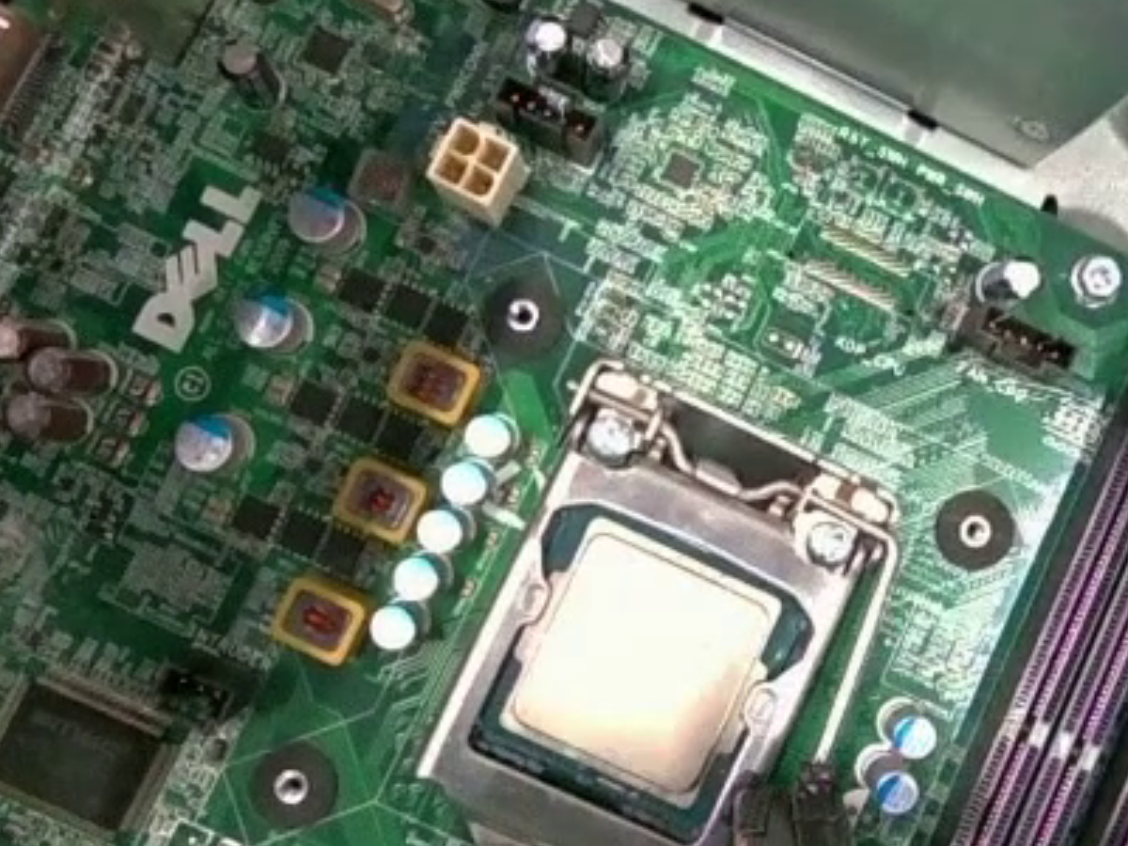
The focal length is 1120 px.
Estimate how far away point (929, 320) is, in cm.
17.2
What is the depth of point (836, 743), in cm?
16.5
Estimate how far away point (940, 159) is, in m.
0.174
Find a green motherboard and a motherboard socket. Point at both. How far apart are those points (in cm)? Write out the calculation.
Green motherboard: pixel (751, 249), depth ≈ 17.1 cm
Motherboard socket: pixel (475, 703), depth ≈ 15.7 cm
Offset in the image plane ≈ 7.7 cm
Depth offset = 17.1 - 15.7 = 1.4 cm
Straight-line distance = √(offset in the image plane² + depth offset²) = √(7.7² + 1.4²) = 7.8 cm
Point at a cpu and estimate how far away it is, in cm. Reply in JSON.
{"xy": [644, 655], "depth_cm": 15.8}
